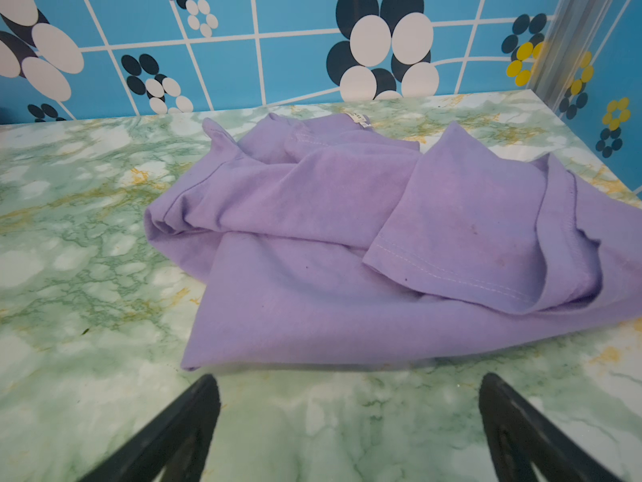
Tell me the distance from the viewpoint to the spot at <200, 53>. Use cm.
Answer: 38.5 cm
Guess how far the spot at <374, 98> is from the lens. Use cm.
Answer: 40.6 cm
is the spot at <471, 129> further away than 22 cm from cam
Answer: yes
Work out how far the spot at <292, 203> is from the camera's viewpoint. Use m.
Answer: 0.196 m
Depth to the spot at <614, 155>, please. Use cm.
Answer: 27.8 cm
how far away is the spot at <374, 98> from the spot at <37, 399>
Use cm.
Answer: 44.9 cm
